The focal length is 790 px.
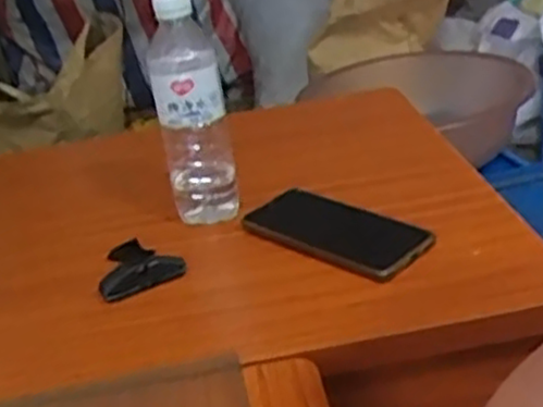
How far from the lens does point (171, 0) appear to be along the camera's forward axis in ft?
2.202

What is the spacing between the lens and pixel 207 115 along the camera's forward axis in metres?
0.702

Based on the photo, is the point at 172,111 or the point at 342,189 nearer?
the point at 172,111

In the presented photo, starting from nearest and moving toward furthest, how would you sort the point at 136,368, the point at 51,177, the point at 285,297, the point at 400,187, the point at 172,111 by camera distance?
1. the point at 136,368
2. the point at 285,297
3. the point at 172,111
4. the point at 400,187
5. the point at 51,177

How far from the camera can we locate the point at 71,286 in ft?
2.179

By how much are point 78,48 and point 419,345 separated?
1.434 metres

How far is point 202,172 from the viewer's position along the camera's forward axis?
29.02 inches

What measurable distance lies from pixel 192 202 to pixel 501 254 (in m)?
0.293

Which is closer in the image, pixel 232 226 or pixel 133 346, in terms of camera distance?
pixel 133 346

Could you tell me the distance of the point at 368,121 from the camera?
0.934 meters

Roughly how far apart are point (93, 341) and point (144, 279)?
75 millimetres

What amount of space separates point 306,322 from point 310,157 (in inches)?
10.64

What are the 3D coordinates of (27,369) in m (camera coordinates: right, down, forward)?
(-0.179, 0.122, 0.570)

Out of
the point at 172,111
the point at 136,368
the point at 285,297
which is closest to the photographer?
the point at 136,368

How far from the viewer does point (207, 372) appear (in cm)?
54.8

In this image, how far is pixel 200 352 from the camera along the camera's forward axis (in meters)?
0.568

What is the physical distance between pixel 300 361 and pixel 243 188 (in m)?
0.251

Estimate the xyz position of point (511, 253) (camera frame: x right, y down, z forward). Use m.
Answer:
(0.192, 0.040, 0.635)

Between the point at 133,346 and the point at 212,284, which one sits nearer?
the point at 133,346

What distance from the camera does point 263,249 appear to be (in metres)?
0.685

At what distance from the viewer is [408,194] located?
0.756 metres

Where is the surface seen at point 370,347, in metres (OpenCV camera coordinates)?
(0.071, 0.103, 0.566)

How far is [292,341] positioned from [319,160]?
0.949 ft
